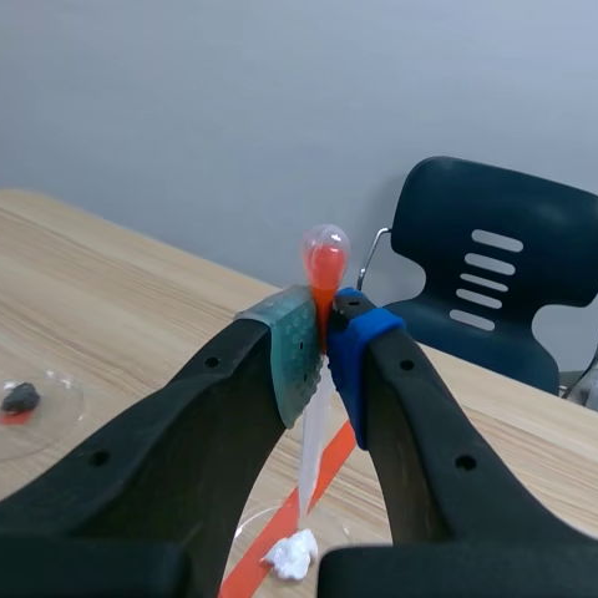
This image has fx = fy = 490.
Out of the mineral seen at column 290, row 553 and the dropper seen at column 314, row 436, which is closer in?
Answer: the dropper
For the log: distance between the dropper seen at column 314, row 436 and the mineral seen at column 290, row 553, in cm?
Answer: roughly 20 cm
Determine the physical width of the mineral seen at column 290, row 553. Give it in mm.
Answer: roughly 32 mm
